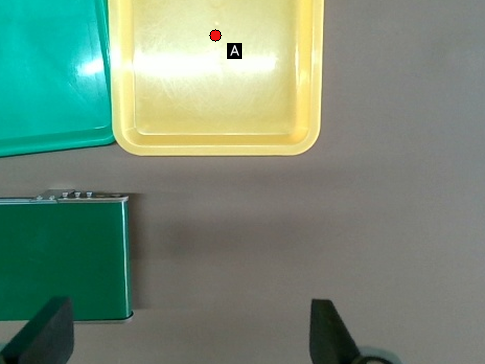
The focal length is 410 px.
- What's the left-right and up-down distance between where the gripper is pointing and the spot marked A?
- Right by 5 millimeters, then up by 181 millimeters.
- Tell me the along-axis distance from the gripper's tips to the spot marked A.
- About 385 millimeters.
